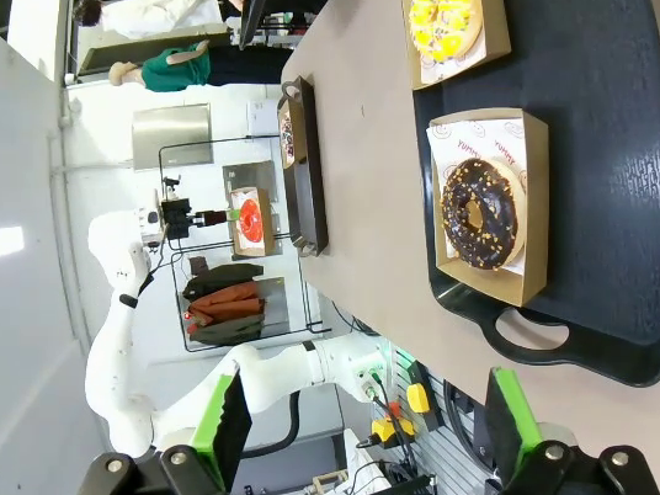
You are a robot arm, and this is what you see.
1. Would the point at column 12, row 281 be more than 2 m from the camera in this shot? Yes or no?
yes
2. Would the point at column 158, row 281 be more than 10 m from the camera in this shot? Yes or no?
no
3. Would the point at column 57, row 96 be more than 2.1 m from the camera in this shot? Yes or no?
yes
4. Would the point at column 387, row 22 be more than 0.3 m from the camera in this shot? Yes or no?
yes
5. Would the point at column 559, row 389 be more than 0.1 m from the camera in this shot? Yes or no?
yes
